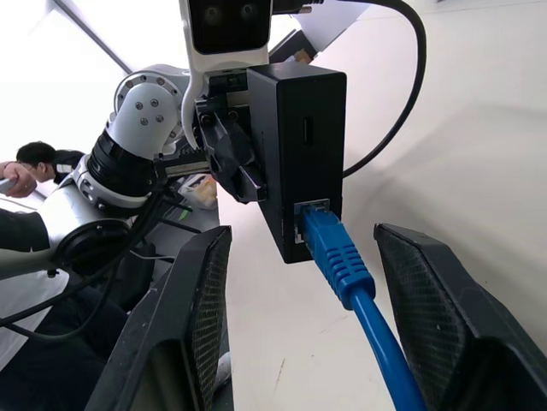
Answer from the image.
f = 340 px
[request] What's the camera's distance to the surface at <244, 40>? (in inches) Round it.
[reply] 7 inches.
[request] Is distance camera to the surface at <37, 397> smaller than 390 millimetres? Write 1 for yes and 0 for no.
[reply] 0
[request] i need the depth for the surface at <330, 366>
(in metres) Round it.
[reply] 0.20 metres.
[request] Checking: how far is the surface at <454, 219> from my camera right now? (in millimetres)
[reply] 209 millimetres.
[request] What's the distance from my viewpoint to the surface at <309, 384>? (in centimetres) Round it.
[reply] 20 centimetres.
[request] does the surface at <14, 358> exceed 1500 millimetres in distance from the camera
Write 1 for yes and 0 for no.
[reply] 0
